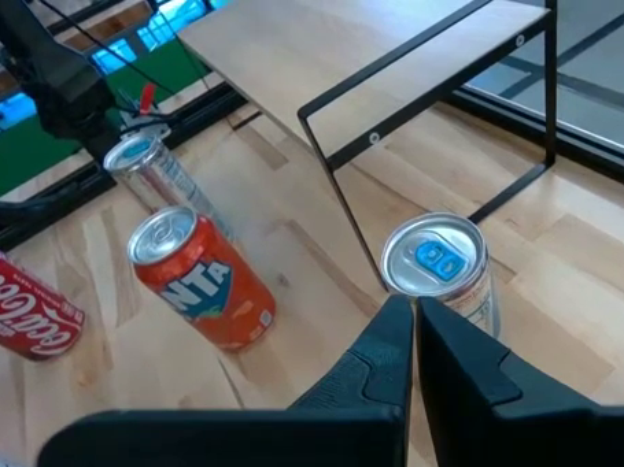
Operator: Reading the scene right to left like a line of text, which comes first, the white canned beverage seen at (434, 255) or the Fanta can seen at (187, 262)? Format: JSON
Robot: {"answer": "the white canned beverage"}
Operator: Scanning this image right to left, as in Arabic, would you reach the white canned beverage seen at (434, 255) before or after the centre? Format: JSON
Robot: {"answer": "before"}
